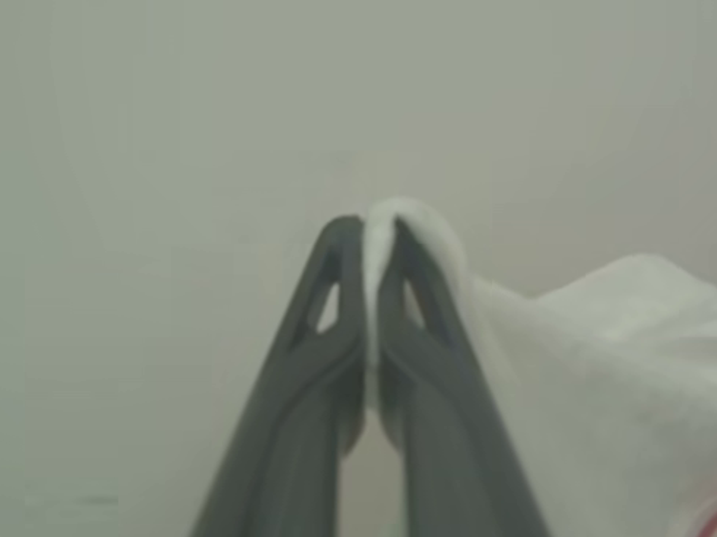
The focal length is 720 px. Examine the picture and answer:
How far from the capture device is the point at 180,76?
0.968 ft

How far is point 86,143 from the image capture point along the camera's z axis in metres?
0.30

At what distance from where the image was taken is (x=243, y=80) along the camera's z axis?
0.30 metres

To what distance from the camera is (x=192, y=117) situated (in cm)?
30.1

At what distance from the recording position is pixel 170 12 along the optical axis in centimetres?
28.7

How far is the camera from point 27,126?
0.29 meters
